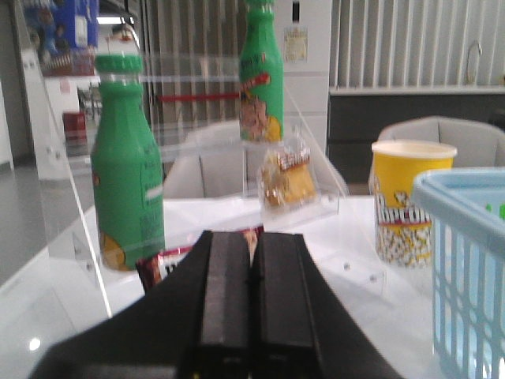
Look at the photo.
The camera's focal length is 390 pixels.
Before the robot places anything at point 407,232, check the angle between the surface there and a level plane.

85 degrees

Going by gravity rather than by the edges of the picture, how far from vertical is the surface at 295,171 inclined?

7 degrees

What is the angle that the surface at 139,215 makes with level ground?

89 degrees

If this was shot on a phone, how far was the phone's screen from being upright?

16 degrees

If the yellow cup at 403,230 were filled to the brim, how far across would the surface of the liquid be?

99mm

